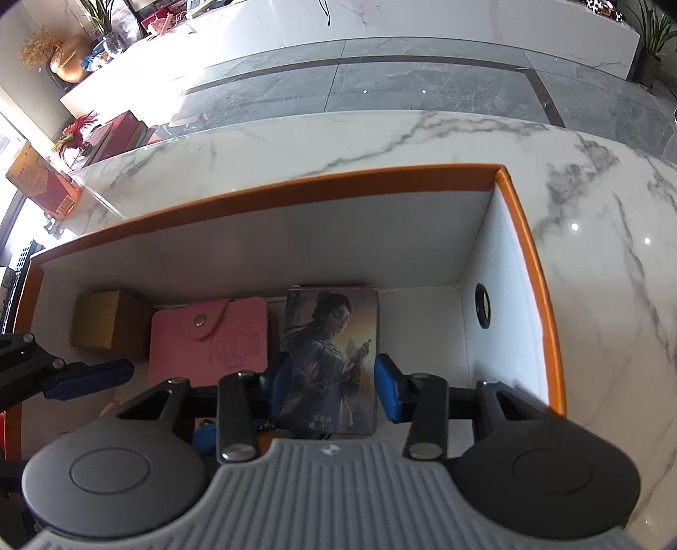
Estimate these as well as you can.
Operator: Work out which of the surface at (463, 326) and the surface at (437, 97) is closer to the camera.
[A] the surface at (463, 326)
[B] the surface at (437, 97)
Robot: [A] the surface at (463, 326)
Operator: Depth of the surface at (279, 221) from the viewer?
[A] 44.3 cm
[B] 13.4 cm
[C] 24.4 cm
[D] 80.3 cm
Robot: [B] 13.4 cm
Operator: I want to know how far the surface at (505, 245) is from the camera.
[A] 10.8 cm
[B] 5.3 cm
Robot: [A] 10.8 cm
